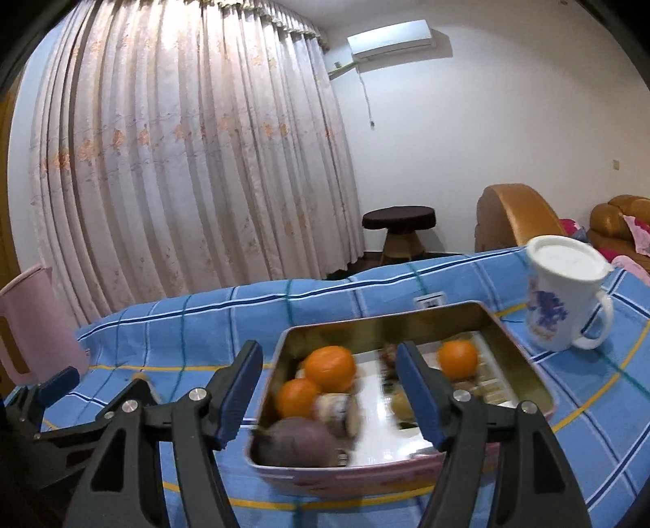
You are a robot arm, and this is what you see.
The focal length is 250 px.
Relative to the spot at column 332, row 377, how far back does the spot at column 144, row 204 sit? 0.650 m.
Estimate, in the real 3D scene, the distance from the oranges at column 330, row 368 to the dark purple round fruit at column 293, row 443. 0.083 m.
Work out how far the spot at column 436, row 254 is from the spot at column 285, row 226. 1.485 m.
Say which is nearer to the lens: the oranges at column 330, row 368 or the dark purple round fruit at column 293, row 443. The dark purple round fruit.
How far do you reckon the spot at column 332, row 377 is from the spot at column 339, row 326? 0.056 m.
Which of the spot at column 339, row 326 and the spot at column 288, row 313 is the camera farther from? The spot at column 288, row 313.
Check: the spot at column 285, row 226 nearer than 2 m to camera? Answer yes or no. Yes.
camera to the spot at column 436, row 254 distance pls 2.258 m.
